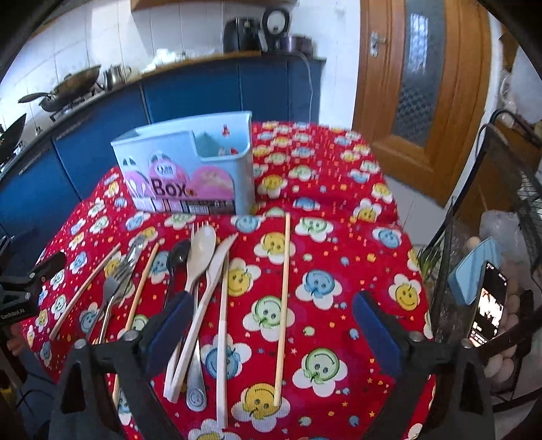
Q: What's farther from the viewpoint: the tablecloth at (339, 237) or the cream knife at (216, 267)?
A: the tablecloth
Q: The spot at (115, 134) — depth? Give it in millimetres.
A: ~527 millimetres
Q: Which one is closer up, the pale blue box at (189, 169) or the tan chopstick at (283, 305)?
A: the tan chopstick
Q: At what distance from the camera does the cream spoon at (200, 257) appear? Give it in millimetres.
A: ~188 millimetres
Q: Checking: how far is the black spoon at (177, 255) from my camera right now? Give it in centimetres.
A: ~18.7 centimetres
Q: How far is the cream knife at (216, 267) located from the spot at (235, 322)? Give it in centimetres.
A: ~5.3 centimetres
